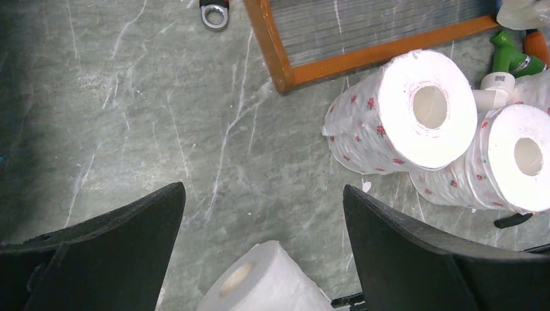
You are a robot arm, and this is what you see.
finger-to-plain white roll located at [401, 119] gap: 16.1 cm
